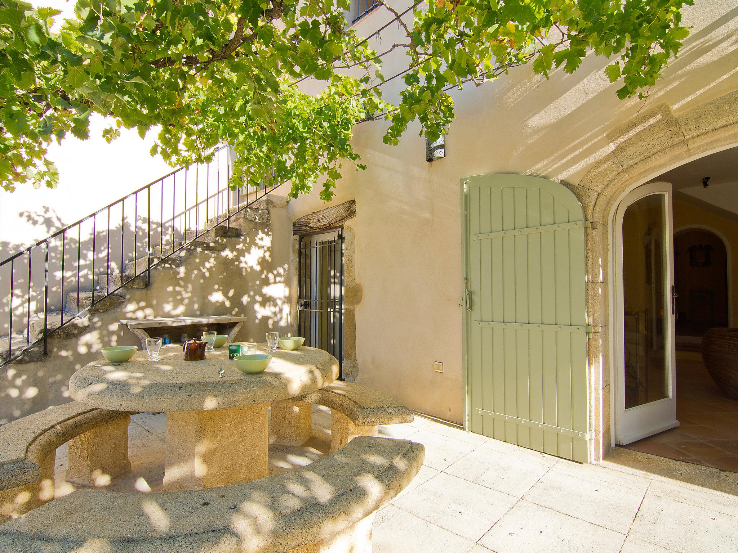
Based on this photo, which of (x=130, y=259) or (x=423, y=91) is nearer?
(x=423, y=91)

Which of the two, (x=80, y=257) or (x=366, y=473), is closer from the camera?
(x=366, y=473)

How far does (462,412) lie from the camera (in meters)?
3.61

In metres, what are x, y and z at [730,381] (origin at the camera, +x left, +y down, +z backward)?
(-3.80, 1.11, -4.36)

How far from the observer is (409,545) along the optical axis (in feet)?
6.56

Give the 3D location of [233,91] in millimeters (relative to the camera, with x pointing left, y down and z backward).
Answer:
(947, -1295, -2906)

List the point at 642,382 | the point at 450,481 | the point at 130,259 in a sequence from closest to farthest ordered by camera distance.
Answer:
the point at 450,481, the point at 642,382, the point at 130,259

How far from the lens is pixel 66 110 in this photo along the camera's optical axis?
2.73 meters

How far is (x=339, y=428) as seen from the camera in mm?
2877

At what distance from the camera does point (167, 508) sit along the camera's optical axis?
1366mm

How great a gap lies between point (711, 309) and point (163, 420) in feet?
31.6

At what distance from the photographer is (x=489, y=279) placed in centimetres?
339

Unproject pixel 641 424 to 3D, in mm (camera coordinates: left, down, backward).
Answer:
(-2123, 1154, -3238)

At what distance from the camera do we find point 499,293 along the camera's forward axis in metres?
3.32

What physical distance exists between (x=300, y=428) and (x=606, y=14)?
3.31 meters

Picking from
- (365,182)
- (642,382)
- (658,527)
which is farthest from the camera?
(365,182)

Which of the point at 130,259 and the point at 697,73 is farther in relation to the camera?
the point at 130,259

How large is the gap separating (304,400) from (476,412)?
1445mm

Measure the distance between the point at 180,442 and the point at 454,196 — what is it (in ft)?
9.30

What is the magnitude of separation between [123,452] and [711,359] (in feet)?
18.8

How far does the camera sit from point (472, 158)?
361 centimetres

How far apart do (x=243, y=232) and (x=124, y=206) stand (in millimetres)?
1601

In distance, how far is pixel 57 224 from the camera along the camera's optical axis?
16.3ft
